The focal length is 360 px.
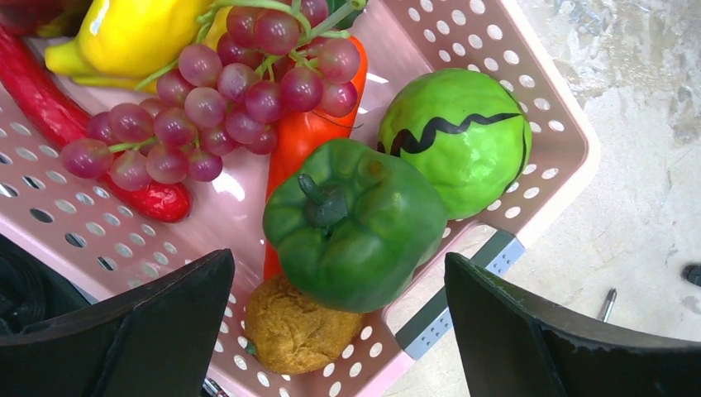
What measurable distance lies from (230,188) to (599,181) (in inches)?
11.18

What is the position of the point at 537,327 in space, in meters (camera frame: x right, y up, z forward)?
(0.039, -0.027, 0.075)

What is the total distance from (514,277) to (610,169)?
118 mm

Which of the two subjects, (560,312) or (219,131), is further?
(219,131)

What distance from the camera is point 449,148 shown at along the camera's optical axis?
16.1cm

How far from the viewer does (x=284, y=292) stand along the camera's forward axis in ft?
0.570

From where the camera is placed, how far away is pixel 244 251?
230 millimetres

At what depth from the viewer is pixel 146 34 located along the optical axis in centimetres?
14.4

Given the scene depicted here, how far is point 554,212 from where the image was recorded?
179 millimetres

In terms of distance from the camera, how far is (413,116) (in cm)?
16.8

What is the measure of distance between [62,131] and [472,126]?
0.195 metres

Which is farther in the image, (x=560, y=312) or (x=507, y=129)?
(x=507, y=129)

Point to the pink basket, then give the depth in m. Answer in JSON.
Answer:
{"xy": [546, 91], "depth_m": 0.173}

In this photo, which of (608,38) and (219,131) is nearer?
(219,131)

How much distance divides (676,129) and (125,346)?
0.398m

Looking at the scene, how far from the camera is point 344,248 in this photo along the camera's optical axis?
133 millimetres

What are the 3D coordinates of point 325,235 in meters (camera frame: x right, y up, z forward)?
(-0.012, -0.014, 0.143)

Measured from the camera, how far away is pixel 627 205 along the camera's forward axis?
298 millimetres
